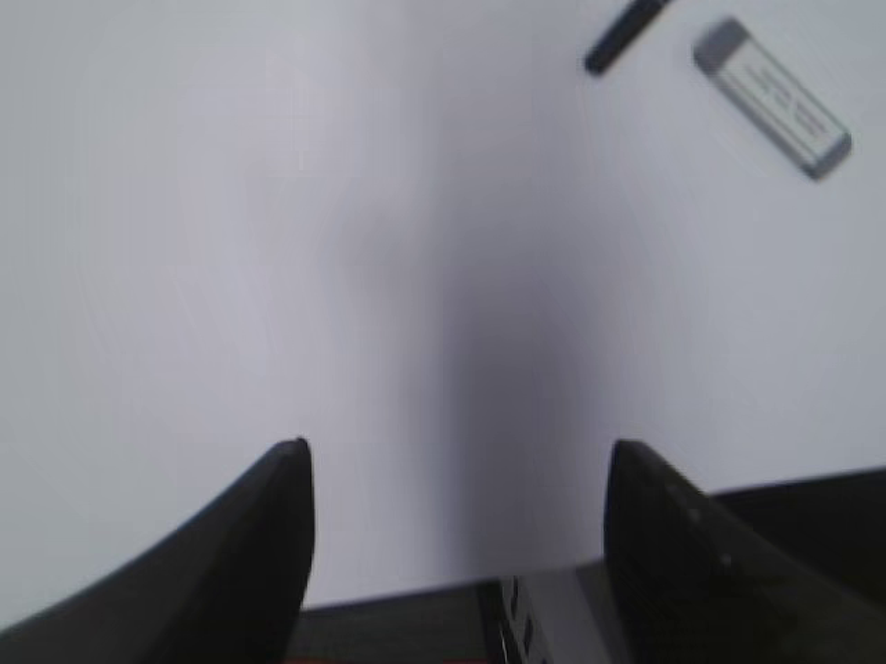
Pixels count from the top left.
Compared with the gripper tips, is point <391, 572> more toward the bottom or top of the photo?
Bottom.

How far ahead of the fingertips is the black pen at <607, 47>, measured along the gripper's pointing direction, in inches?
4.8in.

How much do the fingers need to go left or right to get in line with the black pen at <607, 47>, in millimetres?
Right by 47mm.

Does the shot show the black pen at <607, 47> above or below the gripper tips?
Above.

